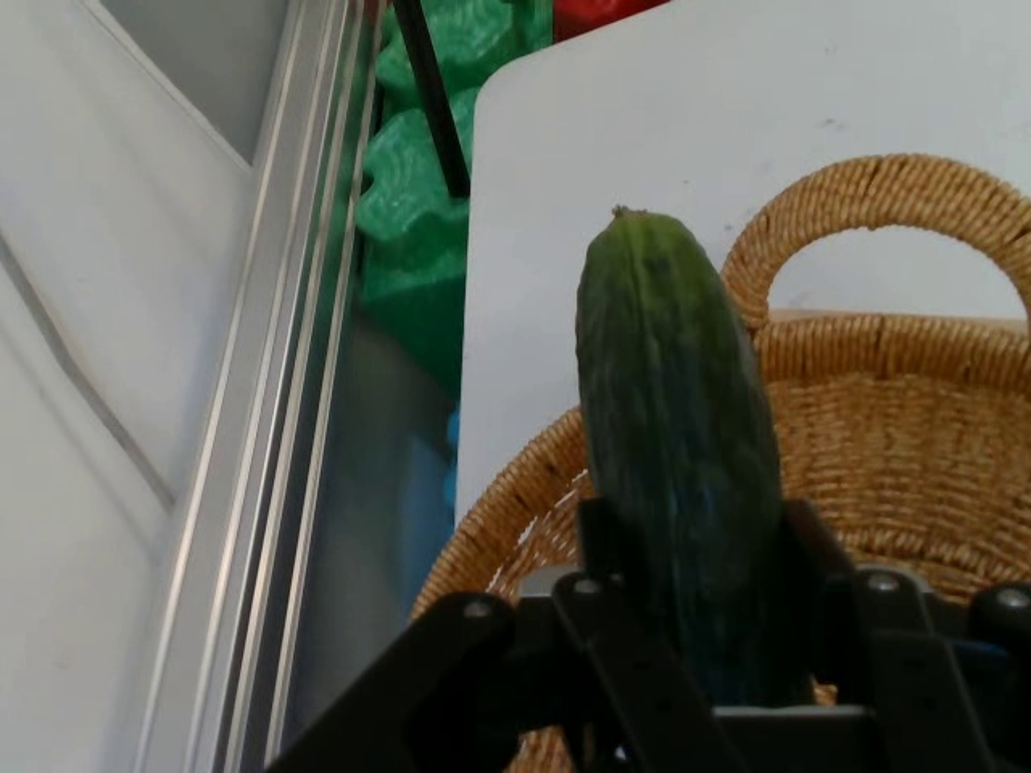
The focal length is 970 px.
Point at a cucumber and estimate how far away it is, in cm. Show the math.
Location: (677, 467)
Opposite edges: (591, 469), (777, 443)
Span in the image = √((777 - 591)² + (469 - 443)²) = 188 px
Actual span ≈ 3.2 cm
Depth = focal length × actual span / span in the image = 970 × 3.2 / 188 = 16.5 cm
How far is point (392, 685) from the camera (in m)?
0.115
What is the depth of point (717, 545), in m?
0.154
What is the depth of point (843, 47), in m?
0.488
